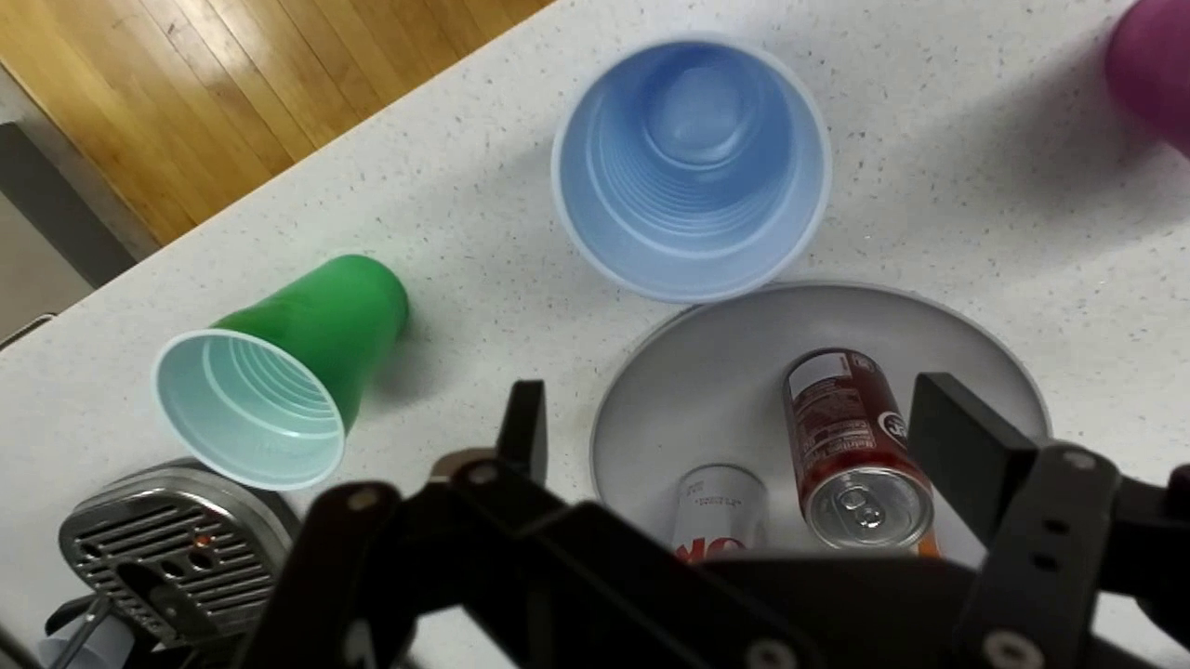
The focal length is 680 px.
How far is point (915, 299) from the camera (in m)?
0.342
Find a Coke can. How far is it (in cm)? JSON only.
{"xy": [720, 512], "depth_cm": 39.1}
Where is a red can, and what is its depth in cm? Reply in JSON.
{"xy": [841, 428], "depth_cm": 31.3}
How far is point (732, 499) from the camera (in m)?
0.400
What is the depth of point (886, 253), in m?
0.349
